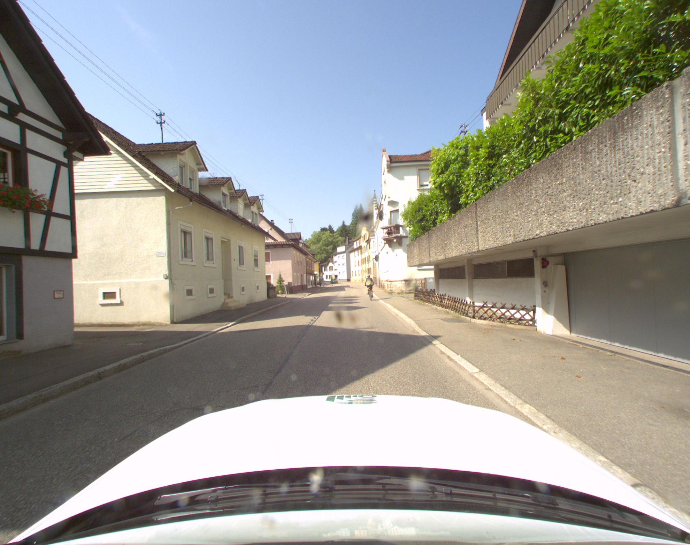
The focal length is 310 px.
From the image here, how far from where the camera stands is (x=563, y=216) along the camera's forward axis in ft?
16.2

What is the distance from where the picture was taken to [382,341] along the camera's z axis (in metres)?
7.46

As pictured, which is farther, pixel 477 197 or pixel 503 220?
pixel 477 197

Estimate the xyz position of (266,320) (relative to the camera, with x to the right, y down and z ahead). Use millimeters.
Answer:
(-3335, 2019, 13179)

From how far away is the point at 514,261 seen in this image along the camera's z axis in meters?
10.0

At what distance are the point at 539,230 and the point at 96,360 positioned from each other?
9.22m

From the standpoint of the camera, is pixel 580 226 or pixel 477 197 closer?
pixel 580 226

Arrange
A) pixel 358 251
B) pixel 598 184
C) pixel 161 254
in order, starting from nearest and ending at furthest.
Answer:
pixel 598 184
pixel 161 254
pixel 358 251

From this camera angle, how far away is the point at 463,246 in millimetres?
9329

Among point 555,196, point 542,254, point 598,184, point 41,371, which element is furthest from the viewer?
point 542,254

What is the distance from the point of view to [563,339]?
283 inches

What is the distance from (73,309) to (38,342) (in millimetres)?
1154

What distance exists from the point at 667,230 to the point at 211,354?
8.90 meters

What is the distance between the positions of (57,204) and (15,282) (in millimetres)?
2205

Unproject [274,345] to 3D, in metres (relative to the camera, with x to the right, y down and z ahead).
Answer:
(-1.65, 1.71, 7.28)

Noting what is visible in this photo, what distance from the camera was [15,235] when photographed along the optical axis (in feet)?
23.1

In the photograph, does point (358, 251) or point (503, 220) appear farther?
point (358, 251)

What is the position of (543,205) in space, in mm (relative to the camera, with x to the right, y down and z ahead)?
(3475, -1157, 5416)

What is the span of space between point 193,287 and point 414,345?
10.8 metres

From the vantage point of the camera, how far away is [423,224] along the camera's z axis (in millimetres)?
13733

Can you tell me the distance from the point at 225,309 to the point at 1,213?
10.4 metres

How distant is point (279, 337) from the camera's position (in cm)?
841

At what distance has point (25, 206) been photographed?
6.81 metres
